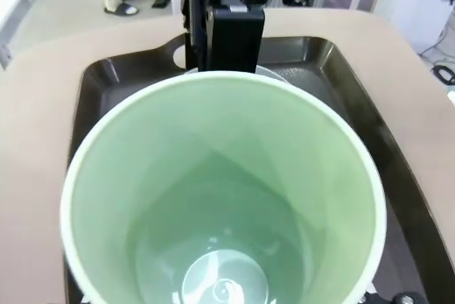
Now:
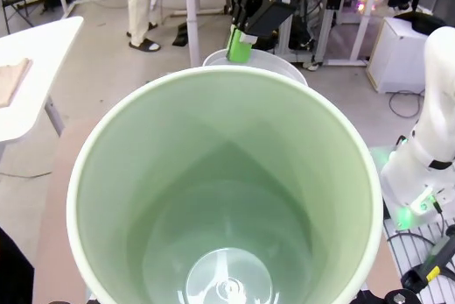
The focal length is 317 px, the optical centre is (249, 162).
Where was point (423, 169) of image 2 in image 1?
out of view
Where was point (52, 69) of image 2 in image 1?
[6, 5]
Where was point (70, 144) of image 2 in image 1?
[16, 79]
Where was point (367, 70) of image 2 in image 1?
hidden
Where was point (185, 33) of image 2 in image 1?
out of view
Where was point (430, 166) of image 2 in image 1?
out of view
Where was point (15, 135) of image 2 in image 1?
out of view
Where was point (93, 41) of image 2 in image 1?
[65, 10]
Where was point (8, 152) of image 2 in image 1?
out of view
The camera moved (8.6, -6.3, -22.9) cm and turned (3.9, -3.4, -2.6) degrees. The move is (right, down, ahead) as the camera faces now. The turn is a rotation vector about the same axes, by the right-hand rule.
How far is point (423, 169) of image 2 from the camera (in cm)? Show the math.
Same point in image 1: out of view, so can't triangulate
Depth ~ 60.6 cm
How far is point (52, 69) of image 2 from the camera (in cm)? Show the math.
Same point in image 1: (6, 5)
Lens distortion: too large to triangulate
Depth ~ 76.1 cm
